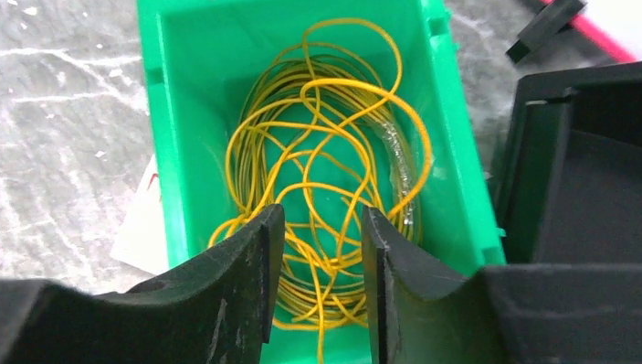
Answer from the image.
Prompt: Range to the green bin at pixel <163, 112>? Report lengths in mm.
Response: Somewhere near 152 mm.

Prompt: Range to the black bin at pixel <619, 167>? Report lengths in mm.
Response: Somewhere near 216 mm.

Prompt: Range to the surface at <26, 102>? Report lengths in mm.
Response: Somewhere near 238 mm.

Prompt: Range to the surface at <520, 69>? Report lengths in mm.
Response: Somewhere near 225 mm.

Prompt: Range to the surface at <307, 118>? Report lengths in mm.
Response: Somewhere near 220 mm.

Prompt: Range to the surface at <6, 145>? Report lengths in mm.
Response: Somewhere near 236 mm.

